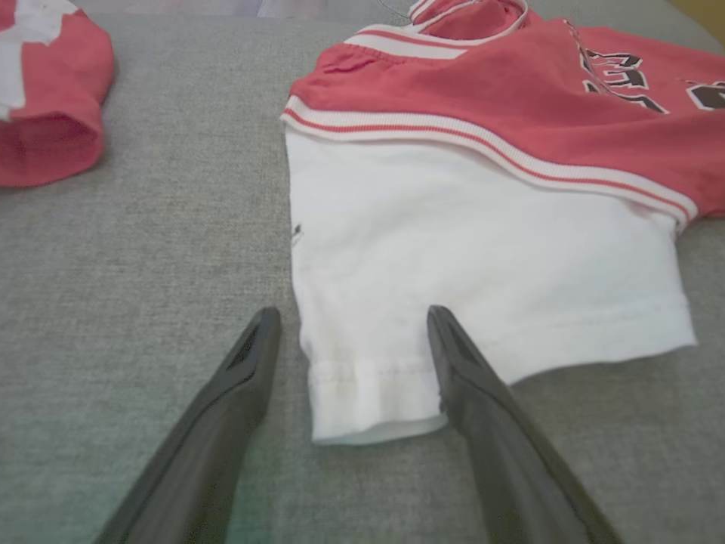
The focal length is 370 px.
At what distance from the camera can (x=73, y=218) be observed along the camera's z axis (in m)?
0.117

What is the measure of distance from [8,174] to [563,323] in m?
0.184

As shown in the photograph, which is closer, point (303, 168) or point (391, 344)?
point (391, 344)

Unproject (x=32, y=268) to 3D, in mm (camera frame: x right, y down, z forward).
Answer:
(-98, -1, 104)

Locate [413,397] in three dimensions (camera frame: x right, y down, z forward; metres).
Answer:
(0.013, 0.032, 0.092)

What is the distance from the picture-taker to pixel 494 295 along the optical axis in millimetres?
110

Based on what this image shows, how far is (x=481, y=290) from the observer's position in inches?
4.39

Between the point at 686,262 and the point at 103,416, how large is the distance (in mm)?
194

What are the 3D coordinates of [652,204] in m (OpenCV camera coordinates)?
(0.100, -0.023, 0.129)

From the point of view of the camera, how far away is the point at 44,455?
0.078m

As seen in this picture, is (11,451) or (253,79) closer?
(11,451)

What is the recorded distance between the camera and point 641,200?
129mm

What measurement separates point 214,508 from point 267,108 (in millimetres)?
158

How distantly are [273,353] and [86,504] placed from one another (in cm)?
5.1

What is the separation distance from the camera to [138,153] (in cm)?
14.0

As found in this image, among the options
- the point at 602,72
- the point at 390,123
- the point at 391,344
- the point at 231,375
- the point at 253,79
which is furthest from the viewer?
the point at 602,72

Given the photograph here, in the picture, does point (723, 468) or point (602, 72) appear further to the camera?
point (602, 72)

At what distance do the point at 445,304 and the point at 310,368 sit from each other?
0.044m

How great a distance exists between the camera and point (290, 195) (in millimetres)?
133

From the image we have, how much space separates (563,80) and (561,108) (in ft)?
0.060

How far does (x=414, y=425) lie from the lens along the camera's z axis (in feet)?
0.297

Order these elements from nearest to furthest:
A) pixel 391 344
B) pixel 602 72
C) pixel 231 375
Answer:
pixel 231 375, pixel 391 344, pixel 602 72

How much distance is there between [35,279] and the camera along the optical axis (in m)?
0.102
